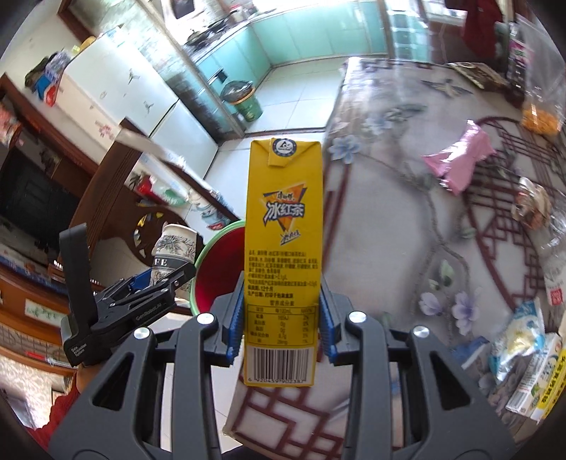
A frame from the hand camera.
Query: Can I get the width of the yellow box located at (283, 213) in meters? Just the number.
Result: 0.035
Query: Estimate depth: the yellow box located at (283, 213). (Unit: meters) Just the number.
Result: 0.100
